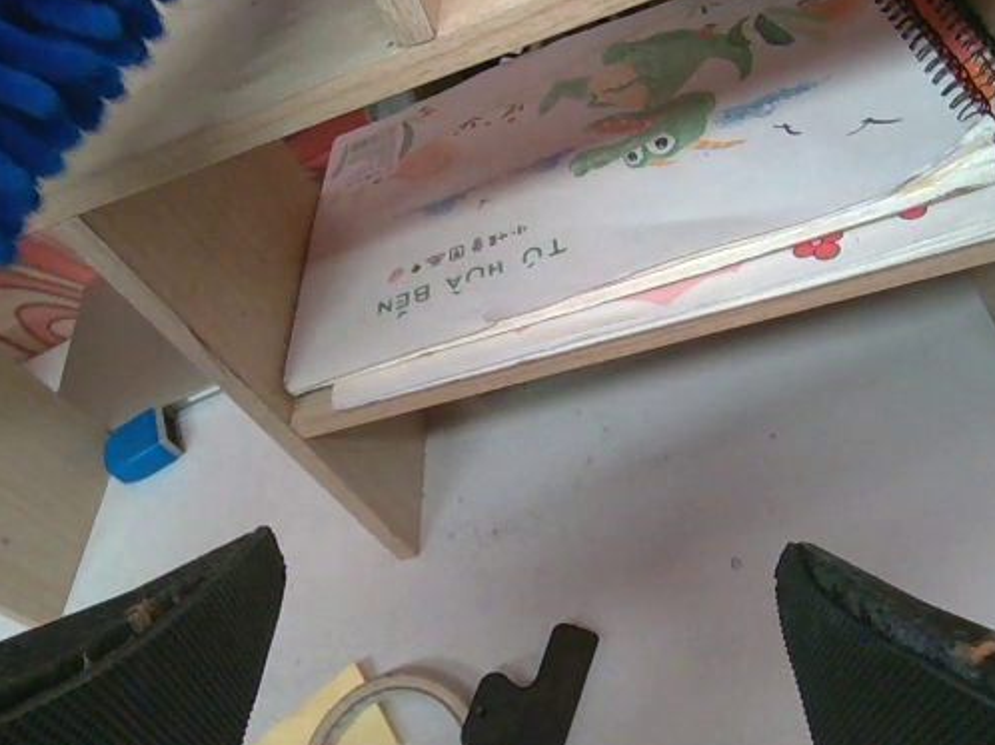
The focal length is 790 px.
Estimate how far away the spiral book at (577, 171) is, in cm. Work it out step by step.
Real size ≈ 28.1 cm
Edge pixels: (307, 257), (947, 54)
Size in the image = √((947 - 307)² + (257 - 54)²) = 671 px
Depth = focal length · real size / size in the image = 790 · 28.1 / 671 = 33.1 cm
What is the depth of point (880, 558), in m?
0.348
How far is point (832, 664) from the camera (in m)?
0.125
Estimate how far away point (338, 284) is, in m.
0.355
